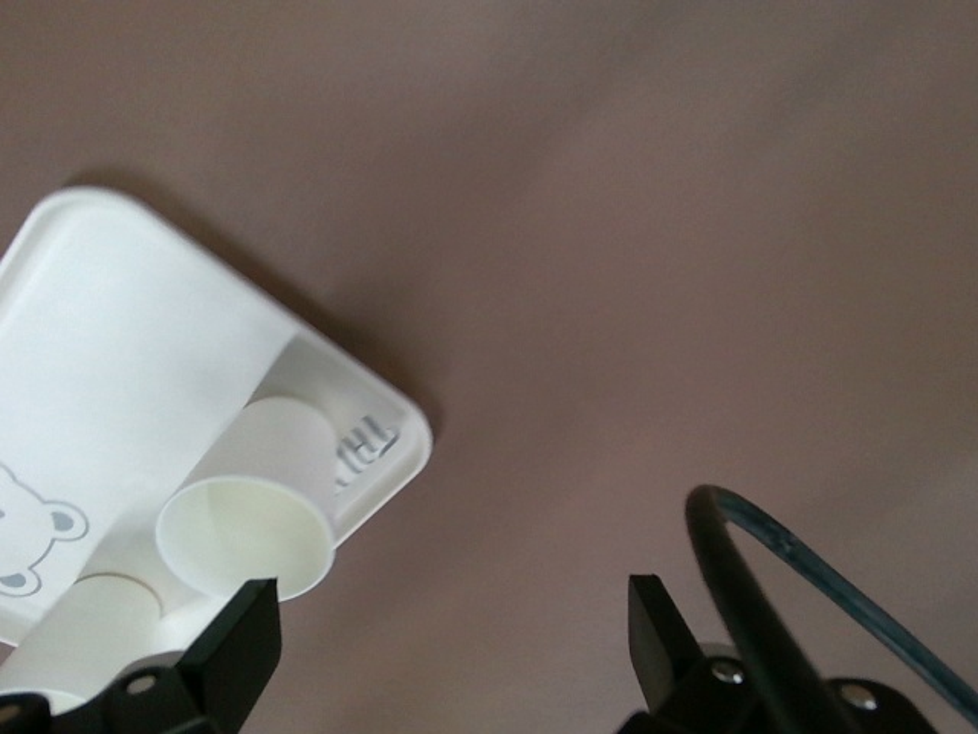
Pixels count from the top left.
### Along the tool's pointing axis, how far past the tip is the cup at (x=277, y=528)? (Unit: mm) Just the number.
106

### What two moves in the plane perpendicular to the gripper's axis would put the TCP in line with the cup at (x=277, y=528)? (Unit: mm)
left: 87 and down: 26

